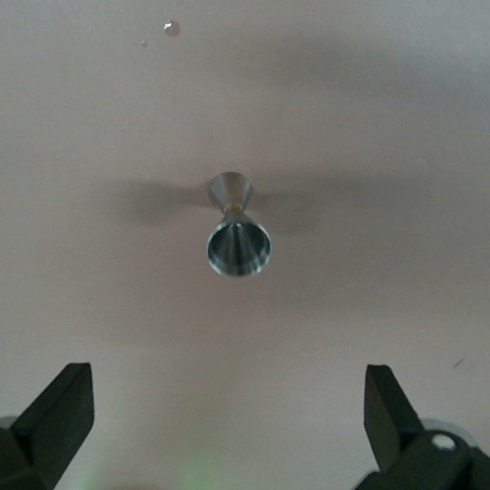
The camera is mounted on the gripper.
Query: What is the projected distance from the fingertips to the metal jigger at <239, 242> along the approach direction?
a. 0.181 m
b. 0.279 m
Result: a
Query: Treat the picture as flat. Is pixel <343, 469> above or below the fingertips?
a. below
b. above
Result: a
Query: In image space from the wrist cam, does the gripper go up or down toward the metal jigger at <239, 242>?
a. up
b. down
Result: a
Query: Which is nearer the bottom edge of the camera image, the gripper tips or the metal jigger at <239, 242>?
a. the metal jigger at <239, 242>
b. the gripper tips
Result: b
